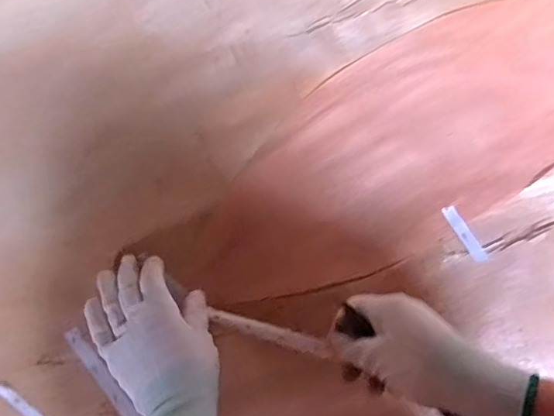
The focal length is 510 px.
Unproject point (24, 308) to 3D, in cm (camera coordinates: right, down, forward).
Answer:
(-24.6, 9.8, 49.8)

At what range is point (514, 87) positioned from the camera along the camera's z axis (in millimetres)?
545

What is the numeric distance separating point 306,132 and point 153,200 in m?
0.17

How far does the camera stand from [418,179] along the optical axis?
52.3 cm

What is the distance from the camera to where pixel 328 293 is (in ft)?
1.64

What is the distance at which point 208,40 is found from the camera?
55.8 centimetres

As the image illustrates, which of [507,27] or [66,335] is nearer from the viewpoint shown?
[66,335]

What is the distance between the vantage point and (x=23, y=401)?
1.536ft

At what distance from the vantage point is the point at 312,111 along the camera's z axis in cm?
53.9

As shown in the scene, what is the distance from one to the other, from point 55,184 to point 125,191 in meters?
0.08

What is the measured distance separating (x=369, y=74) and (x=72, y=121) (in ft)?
1.05

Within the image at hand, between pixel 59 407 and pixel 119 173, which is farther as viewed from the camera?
pixel 119 173

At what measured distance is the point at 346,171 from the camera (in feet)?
1.71

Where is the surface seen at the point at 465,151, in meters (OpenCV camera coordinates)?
(0.196, -0.059, 0.534)

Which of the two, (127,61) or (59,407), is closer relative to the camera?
(59,407)

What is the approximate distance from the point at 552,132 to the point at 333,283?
28.0 cm

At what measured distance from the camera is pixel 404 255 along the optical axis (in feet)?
1.66

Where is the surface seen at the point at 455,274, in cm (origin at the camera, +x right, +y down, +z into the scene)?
(17.4, 6.5, 50.3)

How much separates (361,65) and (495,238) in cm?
22.7

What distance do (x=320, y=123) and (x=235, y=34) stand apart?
140 mm

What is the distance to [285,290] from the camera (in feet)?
1.64
